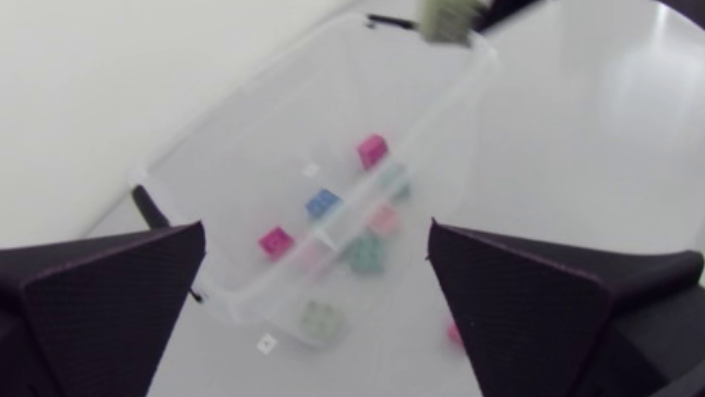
the camera and the point at x=399, y=17 more than 100 cm apart?
No
the camera and the point at x=67, y=70 more than 30 cm apart?
Yes
the camera and the point at x=326, y=104 more than 60 cm apart?
No
the camera and the point at x=585, y=160 more than 60 cm apart?
No
